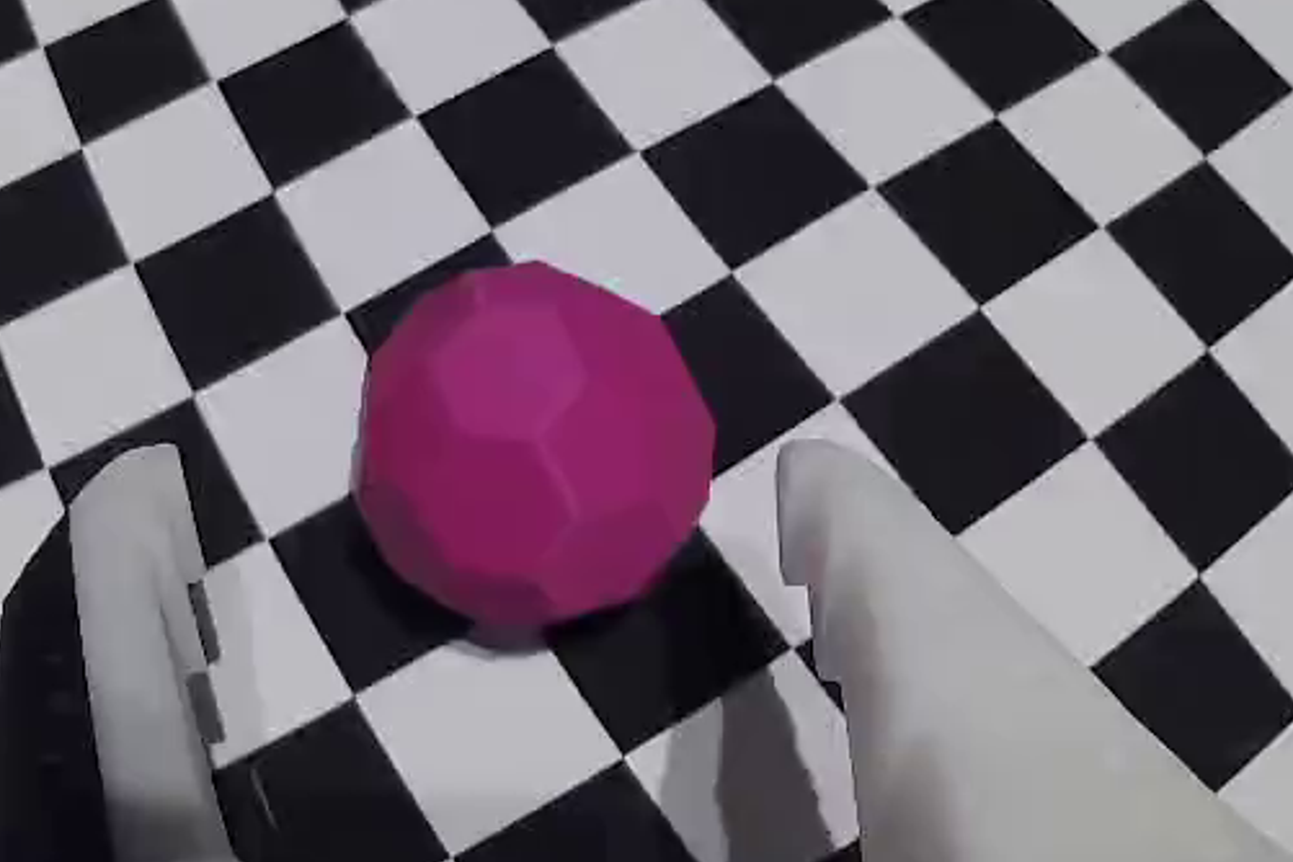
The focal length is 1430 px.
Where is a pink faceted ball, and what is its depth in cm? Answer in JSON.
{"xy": [538, 427], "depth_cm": 11.6}
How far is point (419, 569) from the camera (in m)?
0.12
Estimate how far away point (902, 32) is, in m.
0.18
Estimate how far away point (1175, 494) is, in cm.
14.4
